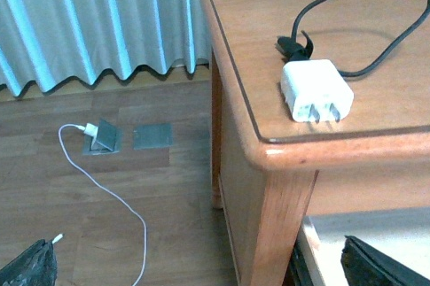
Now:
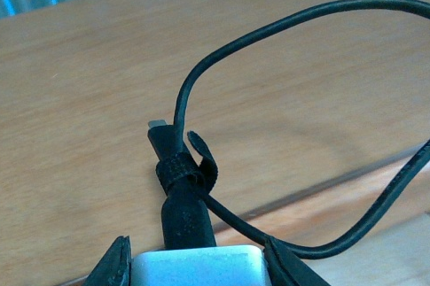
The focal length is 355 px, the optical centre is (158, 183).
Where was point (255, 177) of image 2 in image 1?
out of view
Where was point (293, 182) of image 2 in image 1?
out of view
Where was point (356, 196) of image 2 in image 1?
out of view
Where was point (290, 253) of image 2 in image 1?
on the gripper
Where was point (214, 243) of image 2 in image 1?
on the gripper
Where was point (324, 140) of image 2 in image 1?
out of view
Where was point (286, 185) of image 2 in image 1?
out of view
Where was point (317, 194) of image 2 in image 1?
out of view
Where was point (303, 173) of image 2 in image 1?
out of view
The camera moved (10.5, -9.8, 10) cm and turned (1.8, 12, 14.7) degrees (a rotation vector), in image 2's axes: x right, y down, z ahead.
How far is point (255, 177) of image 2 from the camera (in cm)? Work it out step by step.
Same point in image 1: out of view, so can't triangulate
Depth by eye ≈ 19.6 cm
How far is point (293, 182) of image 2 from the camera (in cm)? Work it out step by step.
Same point in image 1: out of view, so can't triangulate
Depth by eye ≈ 18.9 cm
